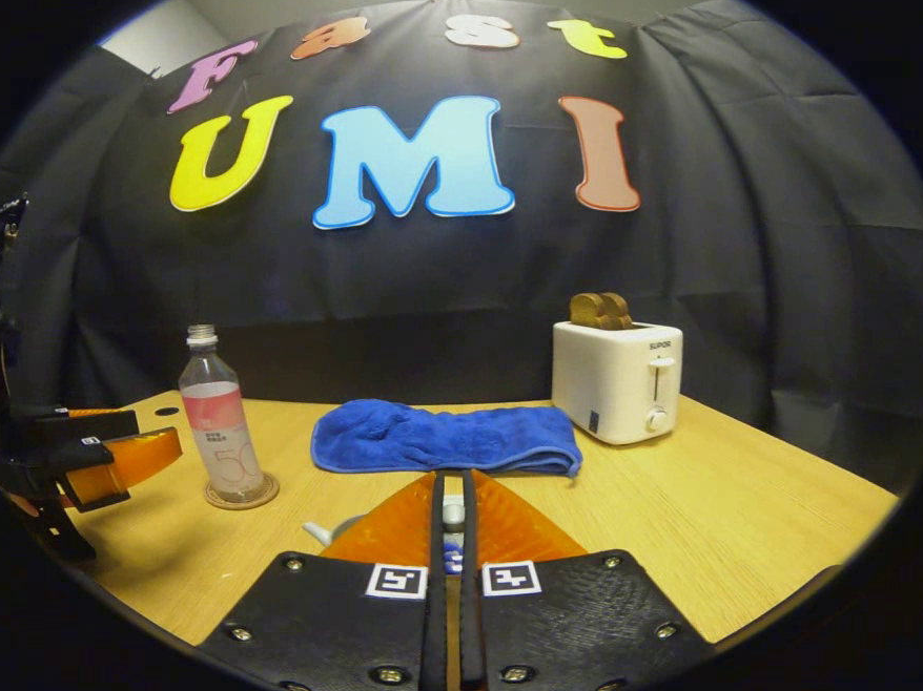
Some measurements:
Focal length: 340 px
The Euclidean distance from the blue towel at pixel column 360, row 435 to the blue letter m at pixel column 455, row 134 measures 0.64 m.
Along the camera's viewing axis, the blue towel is 0.42 m out.
